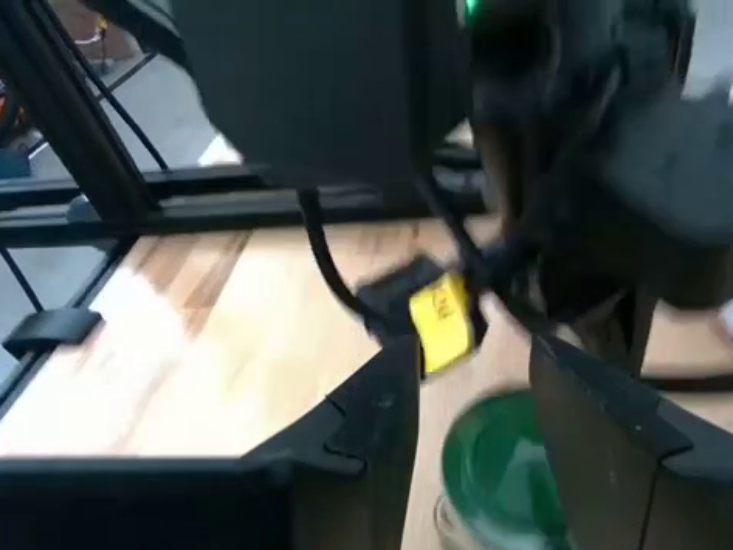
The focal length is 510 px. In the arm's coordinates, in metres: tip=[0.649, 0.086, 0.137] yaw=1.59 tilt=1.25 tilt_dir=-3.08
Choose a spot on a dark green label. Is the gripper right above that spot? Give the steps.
Dark green label: pixel (505, 467)
Going straight down, the gripper lands at: (485, 433)
Offset right in the picture: about 0.004 m
Offset up in the picture: about -0.009 m
Picture right, in the arm's axes = (cos(yaw), sin(yaw)) = (cos(1.59), sin(1.59)) = (-0.019, 1.000)
Picture up, in the arm's axes = (-sin(yaw), cos(yaw)) = (-1.000, -0.019)
Move = offset right * picture right + offset up * picture up = 0.004 * (-0.019, 1.000) + (-0.009) * (-1.000, -0.019) = (0.009, 0.004) m
Target = tip + move = (0.649, 0.086) + (0.009, 0.004) = (0.658, 0.090) m
Distance to move = sqrt(0.009^2 + 0.004^2) = 0.010 m
Lined up (within 0.02 m)? 0.010 < 0.02, so yes
